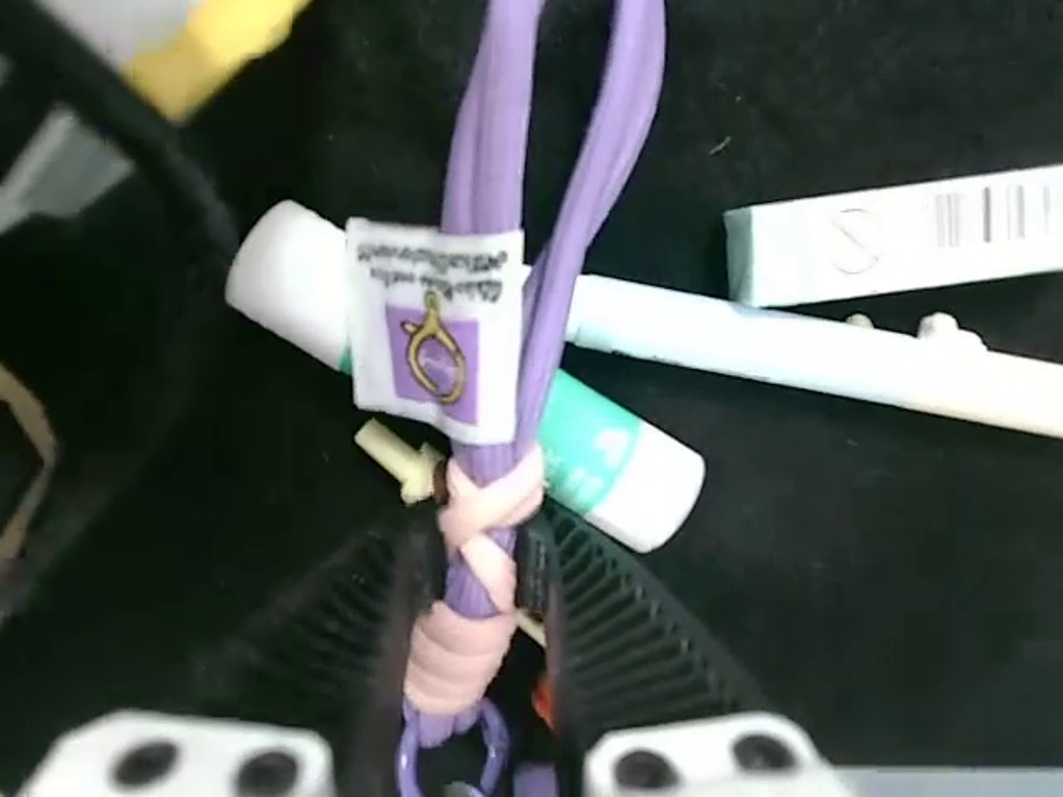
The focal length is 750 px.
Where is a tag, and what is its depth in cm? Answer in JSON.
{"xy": [437, 306], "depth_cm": 10.7}
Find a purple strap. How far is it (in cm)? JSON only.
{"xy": [485, 175], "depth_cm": 10.0}
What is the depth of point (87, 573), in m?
0.15
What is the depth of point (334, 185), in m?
0.14
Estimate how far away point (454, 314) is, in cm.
10.6
